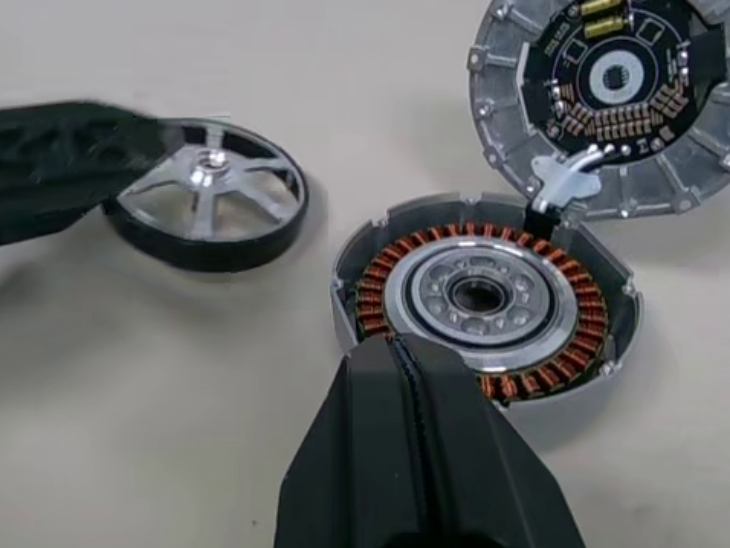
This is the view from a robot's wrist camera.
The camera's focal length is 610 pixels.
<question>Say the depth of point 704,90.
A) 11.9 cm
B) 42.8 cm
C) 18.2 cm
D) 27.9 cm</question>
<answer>C</answer>
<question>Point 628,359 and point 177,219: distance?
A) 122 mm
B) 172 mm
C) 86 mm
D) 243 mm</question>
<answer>B</answer>
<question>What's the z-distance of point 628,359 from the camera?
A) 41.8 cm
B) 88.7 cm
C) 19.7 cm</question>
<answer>C</answer>
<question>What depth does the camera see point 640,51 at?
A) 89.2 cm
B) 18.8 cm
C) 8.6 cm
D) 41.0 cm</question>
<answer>B</answer>
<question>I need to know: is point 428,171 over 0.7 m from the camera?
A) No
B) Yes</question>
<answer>A</answer>
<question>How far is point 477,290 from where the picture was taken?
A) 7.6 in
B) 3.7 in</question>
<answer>A</answer>
